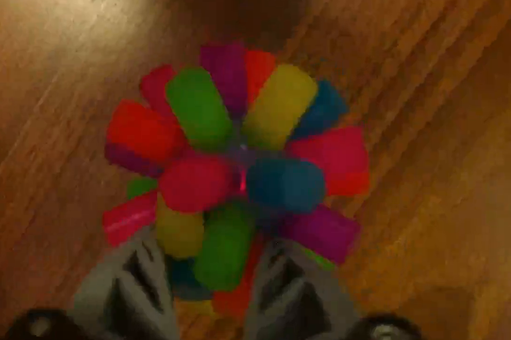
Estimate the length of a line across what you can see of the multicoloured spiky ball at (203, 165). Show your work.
Physical span ≈ 6.6 cm
Edges: (110, 121), (355, 238)
Span in pixels = √((355 − 110)² + (238 − 121)²) = 272 px
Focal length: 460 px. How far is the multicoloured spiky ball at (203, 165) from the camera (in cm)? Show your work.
Distance from the camera = focal length × physical span ÷ span in pixels = 460 × 6.6 ÷ 272 = 11.2 cm
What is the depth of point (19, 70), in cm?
17.3
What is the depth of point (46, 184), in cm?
17.1
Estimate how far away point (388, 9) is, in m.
0.169
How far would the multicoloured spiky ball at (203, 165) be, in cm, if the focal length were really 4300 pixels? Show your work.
Distance from the camera = focal length × physical span ÷ span in pixels = 4300 × 6.6 ÷ 272 = 104.3 cm
